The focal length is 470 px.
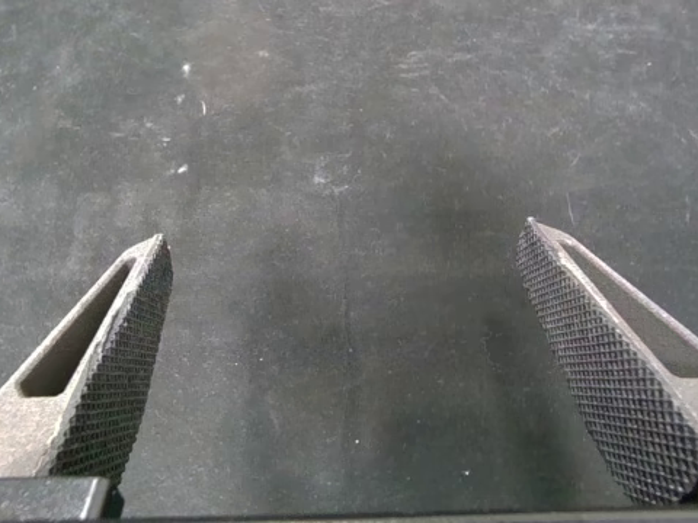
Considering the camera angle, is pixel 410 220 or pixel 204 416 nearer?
pixel 204 416

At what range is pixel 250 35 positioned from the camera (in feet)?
0.84

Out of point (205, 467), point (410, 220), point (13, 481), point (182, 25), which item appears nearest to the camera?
point (13, 481)

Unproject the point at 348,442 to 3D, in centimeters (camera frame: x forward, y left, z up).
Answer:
(17.3, 0.1, -6.7)

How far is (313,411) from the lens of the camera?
0.18 metres

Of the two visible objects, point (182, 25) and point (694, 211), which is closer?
point (694, 211)

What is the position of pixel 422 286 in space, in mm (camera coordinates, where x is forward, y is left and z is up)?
(198, -30, -11)

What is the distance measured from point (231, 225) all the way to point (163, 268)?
0.09m

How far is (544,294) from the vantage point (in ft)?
0.38

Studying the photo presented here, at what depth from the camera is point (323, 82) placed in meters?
0.24

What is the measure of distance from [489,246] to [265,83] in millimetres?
140

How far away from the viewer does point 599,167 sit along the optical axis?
228mm

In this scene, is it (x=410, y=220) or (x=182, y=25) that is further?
(x=182, y=25)

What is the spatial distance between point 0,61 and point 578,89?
30.9 centimetres

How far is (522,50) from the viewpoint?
0.845 feet

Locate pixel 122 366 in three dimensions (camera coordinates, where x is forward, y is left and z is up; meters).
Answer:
(0.086, 0.043, -0.020)

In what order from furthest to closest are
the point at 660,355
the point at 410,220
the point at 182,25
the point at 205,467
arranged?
the point at 182,25 → the point at 410,220 → the point at 205,467 → the point at 660,355

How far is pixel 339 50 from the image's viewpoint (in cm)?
25.4

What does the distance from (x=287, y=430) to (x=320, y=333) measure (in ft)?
0.13

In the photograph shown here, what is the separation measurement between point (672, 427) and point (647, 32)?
0.27m

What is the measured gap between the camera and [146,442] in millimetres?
167

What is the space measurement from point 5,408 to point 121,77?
0.22 metres

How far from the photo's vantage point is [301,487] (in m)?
0.17
